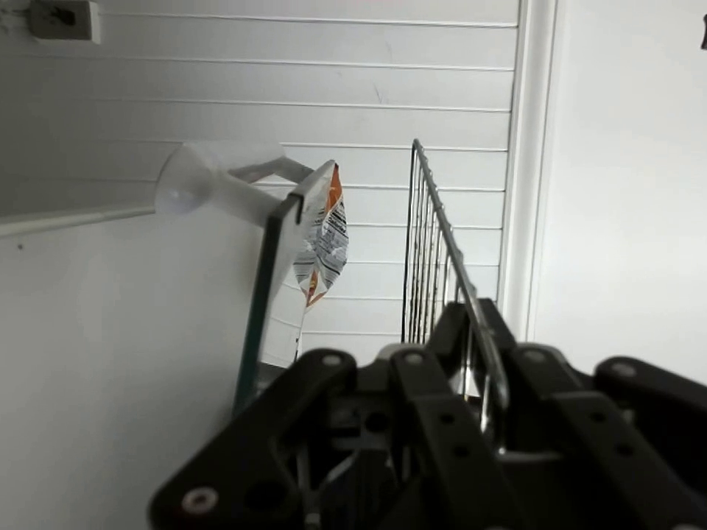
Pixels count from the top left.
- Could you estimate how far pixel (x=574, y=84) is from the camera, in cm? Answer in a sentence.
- I'd estimate 111 cm.
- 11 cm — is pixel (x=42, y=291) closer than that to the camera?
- No
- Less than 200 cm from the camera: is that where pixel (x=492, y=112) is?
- Yes
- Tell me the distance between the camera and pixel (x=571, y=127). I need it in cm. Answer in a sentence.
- It's roughly 112 cm from the lens.
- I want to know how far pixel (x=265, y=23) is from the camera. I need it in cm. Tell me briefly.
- 111 cm from the camera.
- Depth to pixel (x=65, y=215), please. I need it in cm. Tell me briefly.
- Roughly 15 cm.
